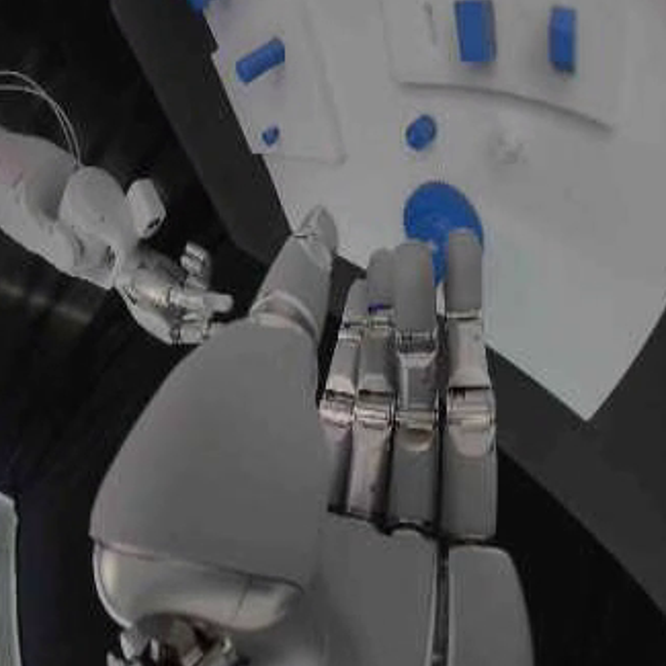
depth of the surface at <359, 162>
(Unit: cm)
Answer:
21.6 centimeters.
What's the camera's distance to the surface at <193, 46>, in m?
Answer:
0.249 meters.
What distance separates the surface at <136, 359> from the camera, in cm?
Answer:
112.9 centimeters.
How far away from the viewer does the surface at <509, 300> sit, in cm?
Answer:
18.4 centimeters.
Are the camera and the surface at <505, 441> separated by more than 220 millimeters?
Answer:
Yes.
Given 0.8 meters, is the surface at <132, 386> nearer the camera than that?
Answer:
No.
